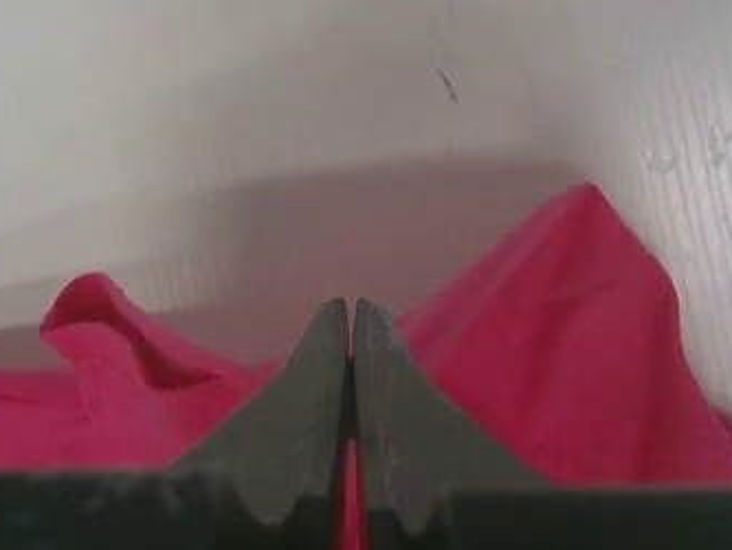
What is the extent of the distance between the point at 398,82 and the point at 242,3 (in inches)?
3.02

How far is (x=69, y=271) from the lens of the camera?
0.399 m

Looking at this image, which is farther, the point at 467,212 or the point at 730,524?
the point at 467,212

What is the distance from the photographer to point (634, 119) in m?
0.319

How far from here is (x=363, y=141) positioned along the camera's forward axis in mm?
350

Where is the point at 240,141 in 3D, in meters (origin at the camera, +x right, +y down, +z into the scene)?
(-0.055, -0.058, 0.367)

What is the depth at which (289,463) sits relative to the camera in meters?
0.082

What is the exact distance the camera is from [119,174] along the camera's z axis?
15.18 inches

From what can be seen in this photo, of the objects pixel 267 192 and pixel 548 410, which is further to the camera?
pixel 267 192

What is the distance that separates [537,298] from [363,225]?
79mm

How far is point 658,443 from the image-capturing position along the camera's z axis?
309 millimetres

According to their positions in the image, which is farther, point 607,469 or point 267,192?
point 267,192

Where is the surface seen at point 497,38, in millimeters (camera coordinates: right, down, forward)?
(50, -92, 327)

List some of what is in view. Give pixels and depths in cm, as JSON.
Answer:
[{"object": "cloth", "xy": [572, 337], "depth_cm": 31.2}]

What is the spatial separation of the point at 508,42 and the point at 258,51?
0.346 ft

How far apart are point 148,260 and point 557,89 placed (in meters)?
0.194

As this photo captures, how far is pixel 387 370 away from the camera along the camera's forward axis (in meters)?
0.109

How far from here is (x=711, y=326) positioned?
0.318 meters
